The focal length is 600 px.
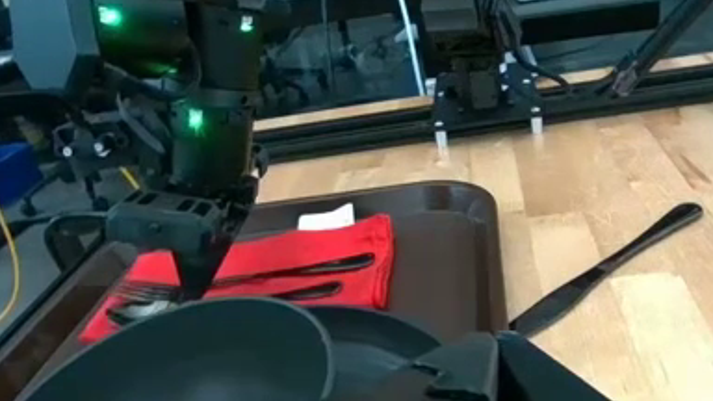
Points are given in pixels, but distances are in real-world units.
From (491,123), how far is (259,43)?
356 millimetres

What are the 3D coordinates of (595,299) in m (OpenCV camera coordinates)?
(0.159, 0.066, 0.380)

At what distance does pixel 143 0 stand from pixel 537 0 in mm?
741

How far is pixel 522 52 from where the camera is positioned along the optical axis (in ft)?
2.23

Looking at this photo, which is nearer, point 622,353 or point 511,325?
point 622,353

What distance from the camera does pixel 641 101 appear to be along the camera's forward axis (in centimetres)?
64.2

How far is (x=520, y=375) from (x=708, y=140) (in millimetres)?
571

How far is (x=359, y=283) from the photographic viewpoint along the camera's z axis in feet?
1.44

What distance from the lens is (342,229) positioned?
504 millimetres

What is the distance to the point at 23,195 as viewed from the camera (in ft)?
10.73

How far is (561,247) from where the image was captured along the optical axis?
0.44 metres

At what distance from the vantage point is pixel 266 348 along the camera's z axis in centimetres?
31.3

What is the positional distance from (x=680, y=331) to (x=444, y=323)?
0.484ft

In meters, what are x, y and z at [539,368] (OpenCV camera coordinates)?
(0.026, 0.024, 0.082)

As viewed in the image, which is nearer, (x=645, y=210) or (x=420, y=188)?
(x=645, y=210)

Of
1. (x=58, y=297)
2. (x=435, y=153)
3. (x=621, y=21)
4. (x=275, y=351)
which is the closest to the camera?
(x=275, y=351)

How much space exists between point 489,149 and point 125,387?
44.1 cm

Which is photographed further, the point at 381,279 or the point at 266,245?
the point at 266,245

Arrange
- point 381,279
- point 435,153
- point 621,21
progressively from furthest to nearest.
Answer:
point 621,21 → point 435,153 → point 381,279

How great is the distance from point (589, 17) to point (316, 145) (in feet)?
1.56

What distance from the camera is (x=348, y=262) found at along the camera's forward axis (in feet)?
1.53

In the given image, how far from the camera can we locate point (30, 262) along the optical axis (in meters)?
2.67

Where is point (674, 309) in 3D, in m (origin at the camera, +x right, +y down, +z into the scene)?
(0.201, 0.068, 0.352)
